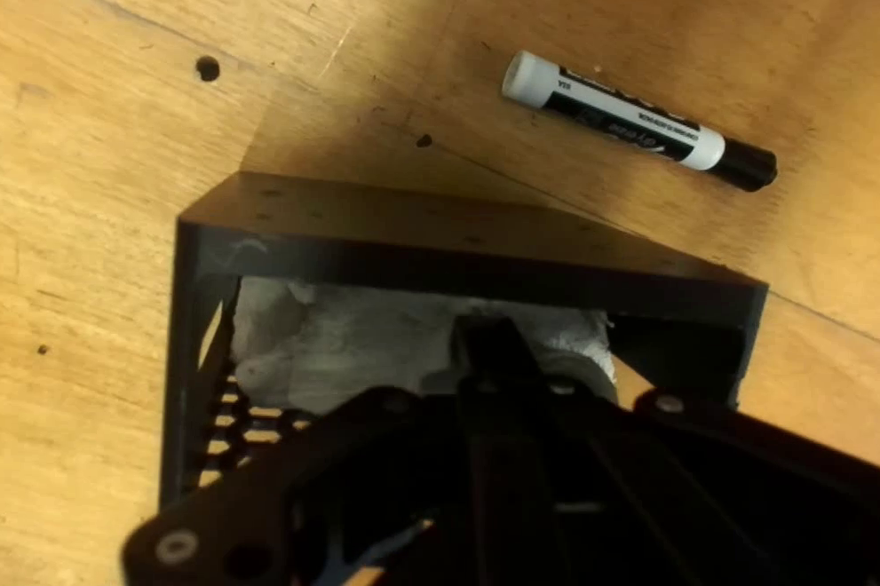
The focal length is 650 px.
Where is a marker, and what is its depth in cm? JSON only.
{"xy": [541, 85], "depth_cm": 24.9}
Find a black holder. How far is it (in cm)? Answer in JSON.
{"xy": [644, 289], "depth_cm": 14.5}
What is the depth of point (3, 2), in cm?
24.1
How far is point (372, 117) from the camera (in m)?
0.263
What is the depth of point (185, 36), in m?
0.250
